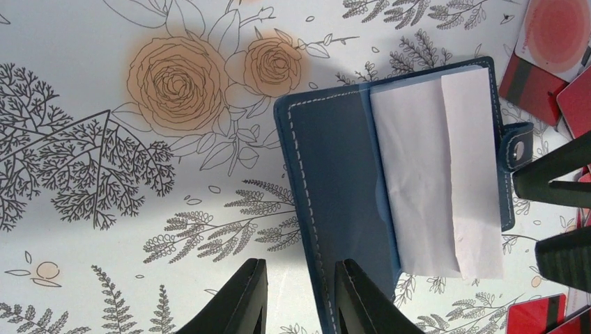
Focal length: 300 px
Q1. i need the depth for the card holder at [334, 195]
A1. That's 11.4 centimetres.

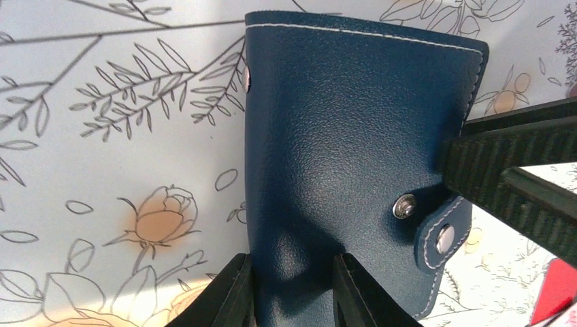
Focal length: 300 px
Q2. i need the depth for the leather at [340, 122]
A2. That's 7.8 centimetres.

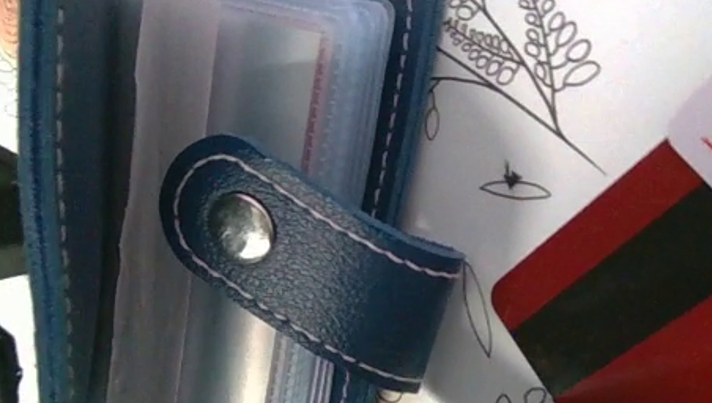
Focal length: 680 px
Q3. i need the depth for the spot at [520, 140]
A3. That's 9.2 centimetres.

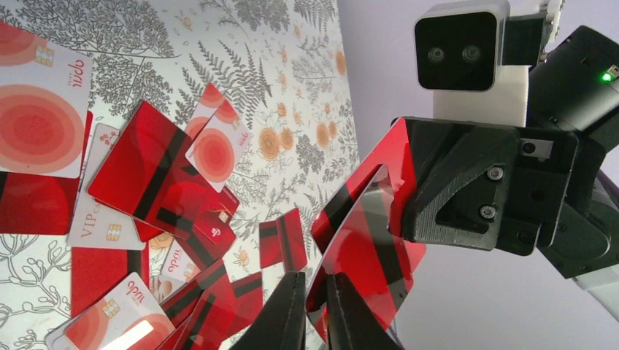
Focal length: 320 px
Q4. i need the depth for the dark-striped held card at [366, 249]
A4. That's 11.4 centimetres.

